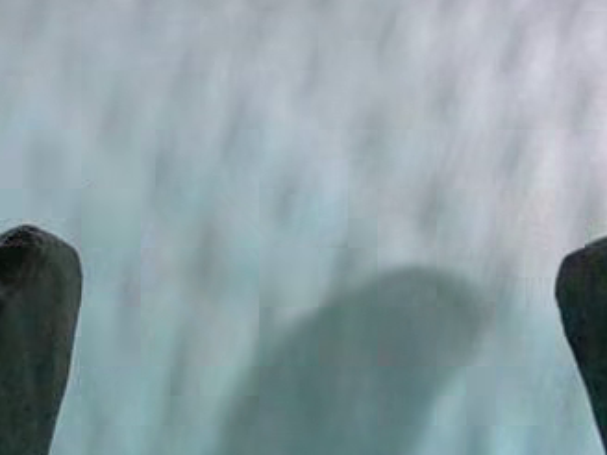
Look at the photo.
The camera is separated from pixel <398, 165> by 0.14 m.
From where the picture was taken, pixel <384, 383> is about 0.13 m away.
The picture puts pixel <332, 135> at a depth of 0.14 m.
The depth of pixel <359, 52> is 0.15 m.
distance from pixel <99, 196> to pixel <384, 383> is roughly 0.06 m
Pixel <339, 442> lies at roughly 0.14 m from the camera.
The depth of pixel <99, 196> is 0.14 m.
From the viewpoint of this photo, pixel <450, 82> is 0.15 m away.
